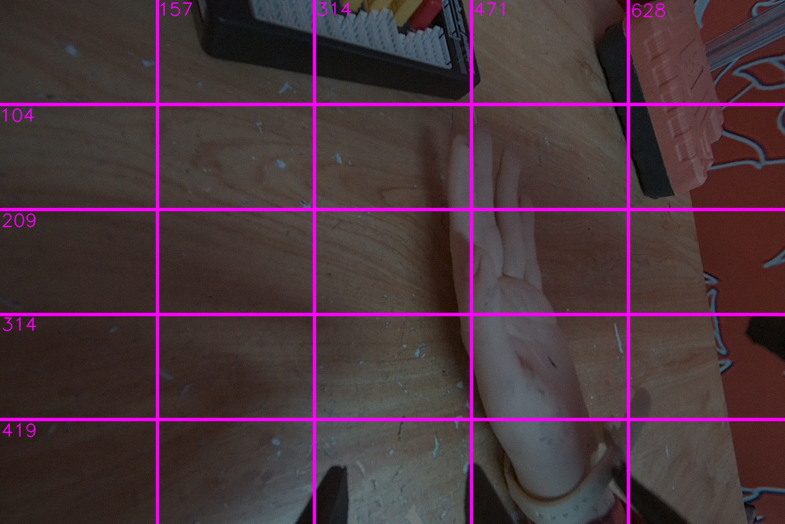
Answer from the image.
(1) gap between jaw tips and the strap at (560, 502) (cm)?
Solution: 11.4 cm
